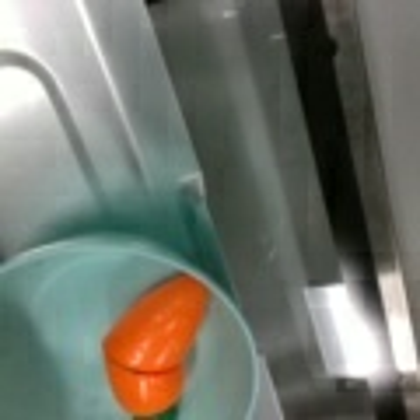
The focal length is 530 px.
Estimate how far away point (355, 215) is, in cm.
26.2
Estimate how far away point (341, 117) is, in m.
0.241
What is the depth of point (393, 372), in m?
0.303
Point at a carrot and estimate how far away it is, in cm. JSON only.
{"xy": [155, 344], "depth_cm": 23.3}
